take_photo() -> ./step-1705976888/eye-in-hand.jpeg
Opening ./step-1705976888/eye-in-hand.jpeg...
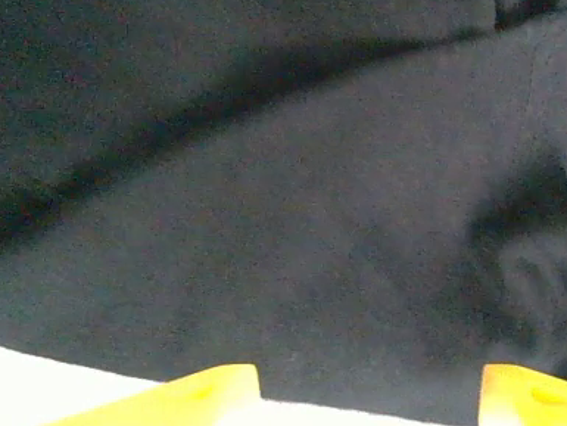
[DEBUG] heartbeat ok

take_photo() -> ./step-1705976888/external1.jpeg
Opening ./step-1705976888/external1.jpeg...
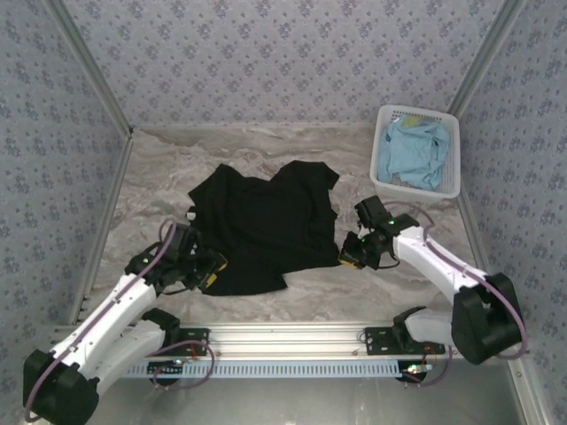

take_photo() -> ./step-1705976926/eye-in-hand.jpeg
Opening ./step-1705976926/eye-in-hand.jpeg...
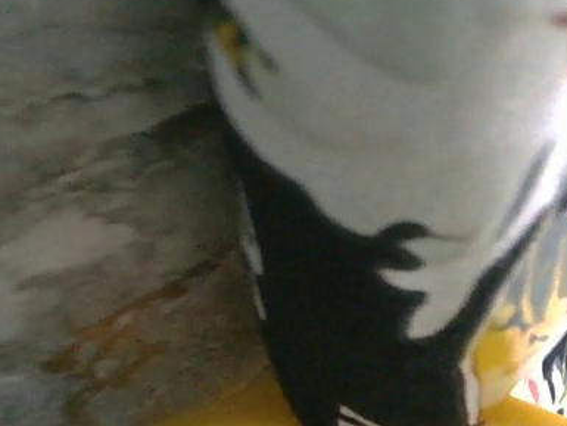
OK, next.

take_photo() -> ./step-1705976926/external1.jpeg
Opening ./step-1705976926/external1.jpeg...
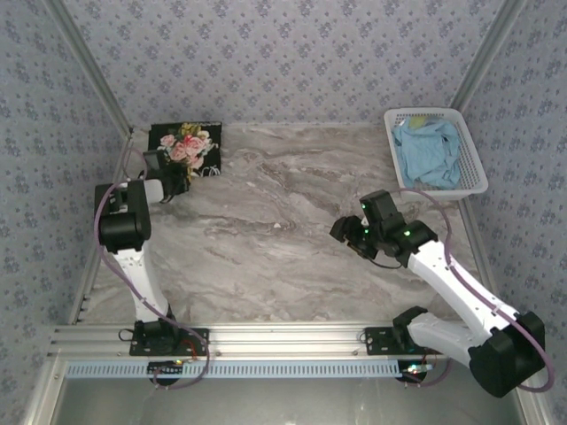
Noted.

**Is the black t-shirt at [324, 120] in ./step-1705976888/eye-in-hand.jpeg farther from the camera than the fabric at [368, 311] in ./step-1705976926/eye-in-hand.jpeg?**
yes

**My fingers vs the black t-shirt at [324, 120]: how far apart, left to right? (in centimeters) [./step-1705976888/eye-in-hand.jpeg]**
1 cm left

